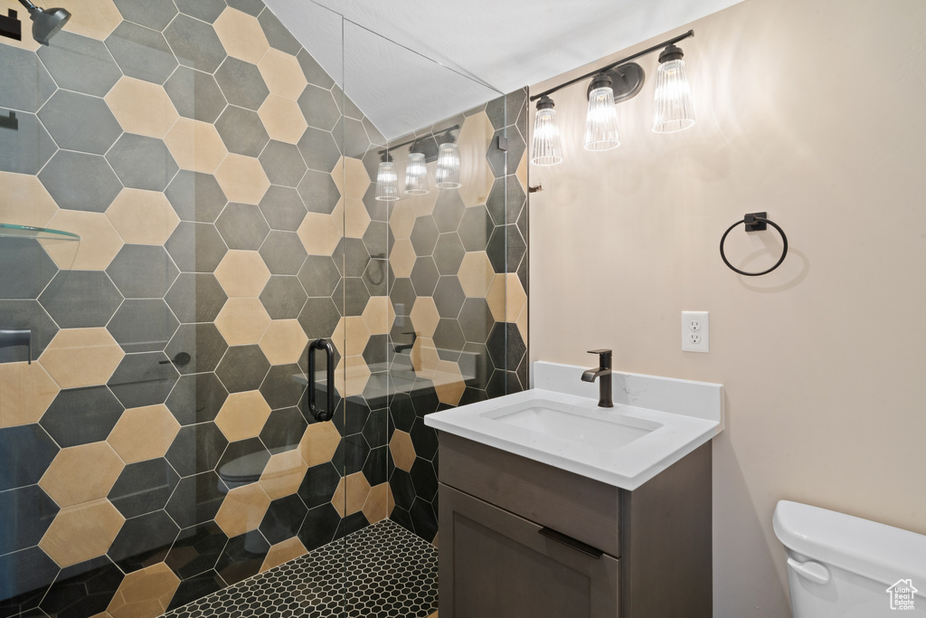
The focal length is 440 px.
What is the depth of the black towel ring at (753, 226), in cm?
129.6
